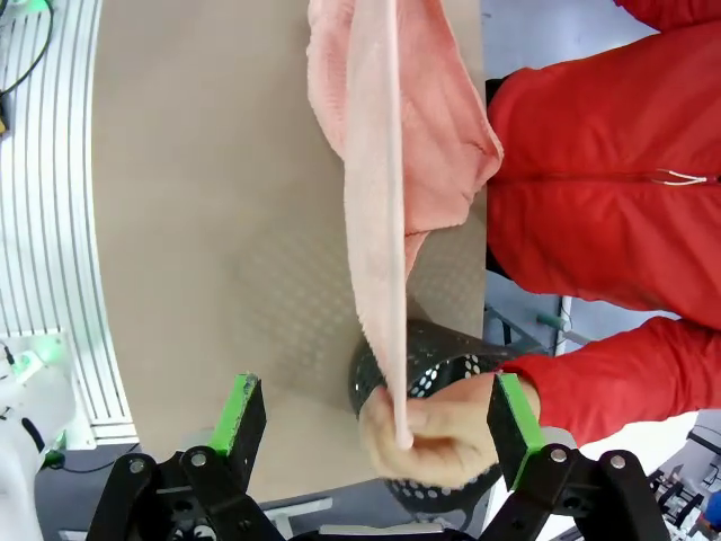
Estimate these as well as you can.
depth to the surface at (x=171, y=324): 53 cm
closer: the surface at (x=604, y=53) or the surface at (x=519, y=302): the surface at (x=604, y=53)
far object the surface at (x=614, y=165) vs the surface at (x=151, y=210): the surface at (x=151, y=210)
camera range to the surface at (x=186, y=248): 51 cm
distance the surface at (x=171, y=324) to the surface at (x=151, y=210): 16 cm
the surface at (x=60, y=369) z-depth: 58 cm
